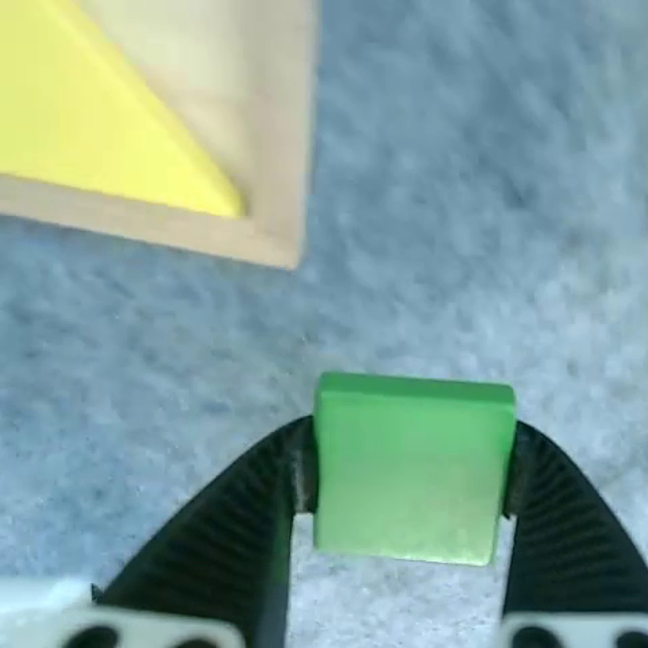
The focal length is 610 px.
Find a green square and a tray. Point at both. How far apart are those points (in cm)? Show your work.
Green square: pixel (413, 432), depth ≈ 11.0 cm
Tray: pixel (286, 122), depth ≈ 11.9 cm
Gap across the image ≈ 6.4 cm
Depth gap = 11.9 - 11.0 = 0.9 cm
Straight-line distance = √(gap across the image² + depth gap²) = √(6.4² + 0.9²) = 6.5 cm
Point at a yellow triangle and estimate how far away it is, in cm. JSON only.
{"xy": [74, 110], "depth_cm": 12.2}
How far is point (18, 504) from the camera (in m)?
0.198
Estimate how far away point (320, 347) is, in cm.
15.3
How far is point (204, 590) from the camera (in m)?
0.081
